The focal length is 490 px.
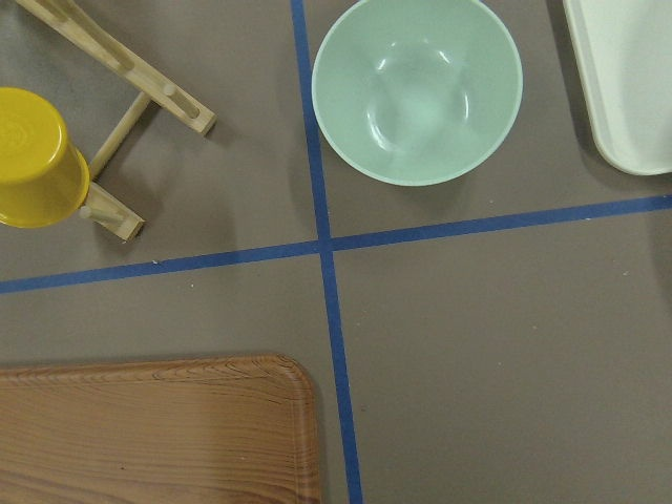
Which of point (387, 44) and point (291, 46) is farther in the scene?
point (291, 46)

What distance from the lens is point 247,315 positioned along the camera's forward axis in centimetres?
37.6

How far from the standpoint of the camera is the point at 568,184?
1.157ft

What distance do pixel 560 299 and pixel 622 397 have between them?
7.8 centimetres

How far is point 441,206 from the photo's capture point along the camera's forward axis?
36.3 centimetres

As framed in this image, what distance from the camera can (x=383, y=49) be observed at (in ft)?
1.141

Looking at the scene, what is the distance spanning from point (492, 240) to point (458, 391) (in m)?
0.112

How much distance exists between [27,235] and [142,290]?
0.112m

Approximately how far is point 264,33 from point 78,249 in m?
0.231

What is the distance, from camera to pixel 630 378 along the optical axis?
33.9 cm

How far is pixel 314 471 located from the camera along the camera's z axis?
35.4 cm

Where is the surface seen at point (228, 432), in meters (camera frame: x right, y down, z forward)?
(-0.079, 0.131, 0.357)

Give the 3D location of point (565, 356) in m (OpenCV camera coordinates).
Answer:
(0.163, 0.073, 0.346)

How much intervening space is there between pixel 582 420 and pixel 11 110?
1.401 feet

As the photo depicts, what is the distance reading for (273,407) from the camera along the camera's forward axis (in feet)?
1.164

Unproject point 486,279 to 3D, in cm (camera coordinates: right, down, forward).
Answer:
(11.0, 1.9, 35.6)

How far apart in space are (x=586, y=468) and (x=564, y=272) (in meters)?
0.137

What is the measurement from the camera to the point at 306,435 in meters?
0.353

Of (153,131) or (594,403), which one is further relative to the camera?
(153,131)

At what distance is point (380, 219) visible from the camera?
0.368 m

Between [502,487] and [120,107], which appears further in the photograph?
[120,107]
